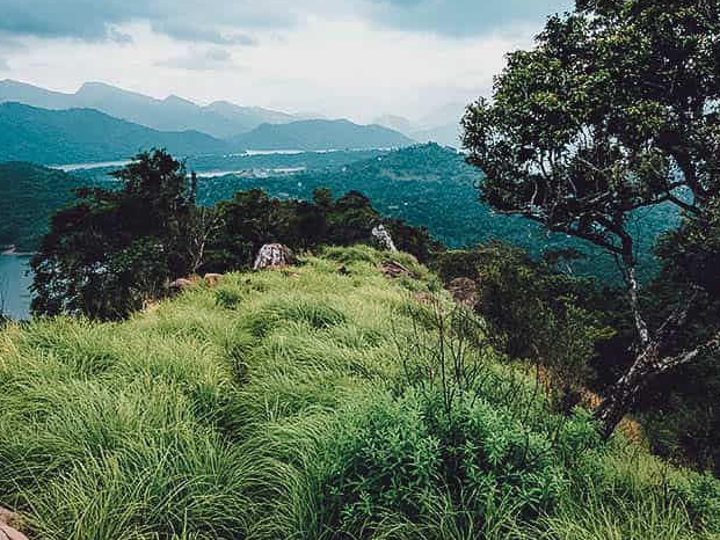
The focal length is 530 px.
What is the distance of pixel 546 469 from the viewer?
341 centimetres

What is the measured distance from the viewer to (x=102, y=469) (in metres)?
3.93

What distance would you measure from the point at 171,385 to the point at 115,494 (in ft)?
5.71

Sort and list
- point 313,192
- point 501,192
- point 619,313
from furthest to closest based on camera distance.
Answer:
1. point 313,192
2. point 619,313
3. point 501,192

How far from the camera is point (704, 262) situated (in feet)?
28.0

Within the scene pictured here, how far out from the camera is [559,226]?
370 inches

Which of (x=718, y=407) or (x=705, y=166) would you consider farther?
(x=718, y=407)

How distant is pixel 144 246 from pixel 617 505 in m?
21.0

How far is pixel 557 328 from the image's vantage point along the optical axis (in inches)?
488

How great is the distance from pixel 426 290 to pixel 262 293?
695 centimetres

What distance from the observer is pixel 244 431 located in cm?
488

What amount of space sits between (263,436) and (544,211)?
269 inches

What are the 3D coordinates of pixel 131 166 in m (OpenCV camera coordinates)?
(-10.27, -5.04, 26.64)

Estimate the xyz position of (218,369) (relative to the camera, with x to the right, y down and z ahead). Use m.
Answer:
(-1.37, 0.98, 5.97)

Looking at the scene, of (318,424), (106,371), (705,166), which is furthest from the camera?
(705,166)

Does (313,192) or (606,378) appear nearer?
(606,378)

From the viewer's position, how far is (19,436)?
14.3 ft

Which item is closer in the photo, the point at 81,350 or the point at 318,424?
the point at 318,424

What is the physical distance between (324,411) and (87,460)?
65.0 inches

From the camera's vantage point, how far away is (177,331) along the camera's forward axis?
739cm

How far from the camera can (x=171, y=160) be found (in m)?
25.2

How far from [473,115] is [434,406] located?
7.05 meters

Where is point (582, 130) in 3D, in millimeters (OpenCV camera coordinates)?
(3881, -2424, 8501)
